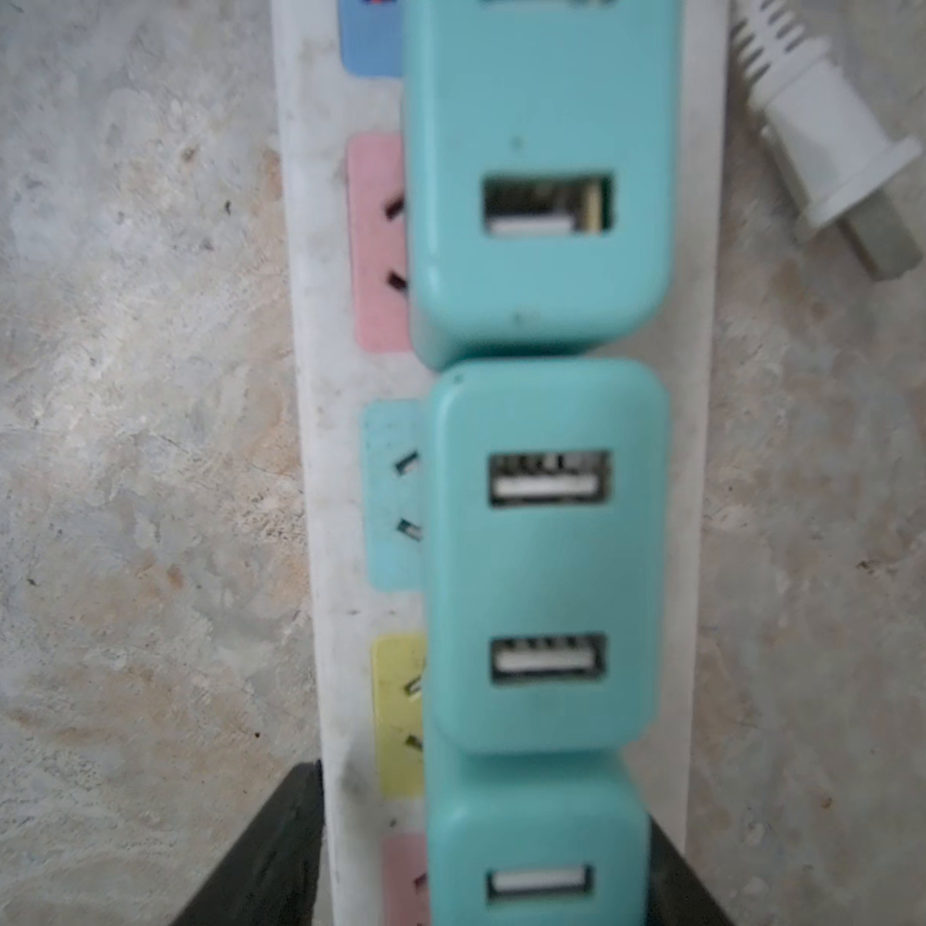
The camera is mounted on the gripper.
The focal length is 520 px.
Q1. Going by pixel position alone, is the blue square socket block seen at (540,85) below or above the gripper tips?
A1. above

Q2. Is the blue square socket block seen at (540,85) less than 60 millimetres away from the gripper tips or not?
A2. no

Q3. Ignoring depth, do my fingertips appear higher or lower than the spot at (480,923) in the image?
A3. higher

